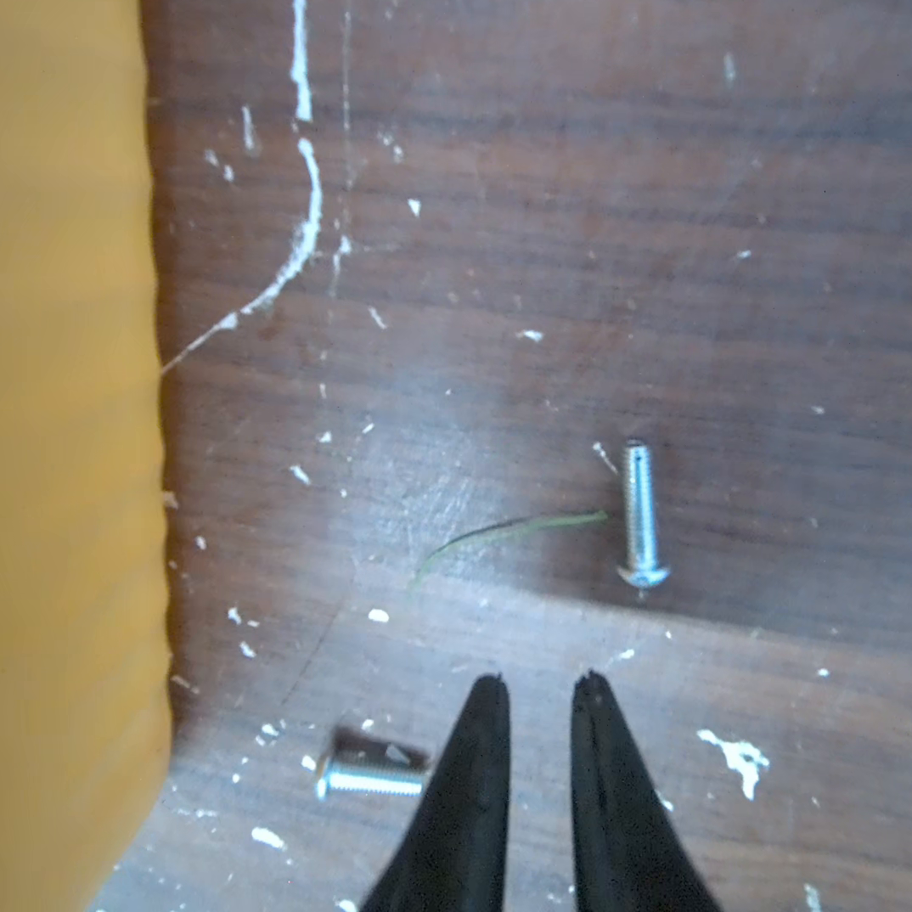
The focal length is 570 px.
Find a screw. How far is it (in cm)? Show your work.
Position in the image: (645, 574)
Endpoints: (625, 455), (646, 588)
Span in the image = sqrt((646 - 625)^2 + (588 - 455)^2) = 135 px
True span: about 2.5 cm
Depth = focal length * true span / span in the image = 570 * 2.5 / 135 = 10.6 cm
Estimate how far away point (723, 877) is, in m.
0.127
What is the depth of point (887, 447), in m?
0.096
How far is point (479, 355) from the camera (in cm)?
10.1
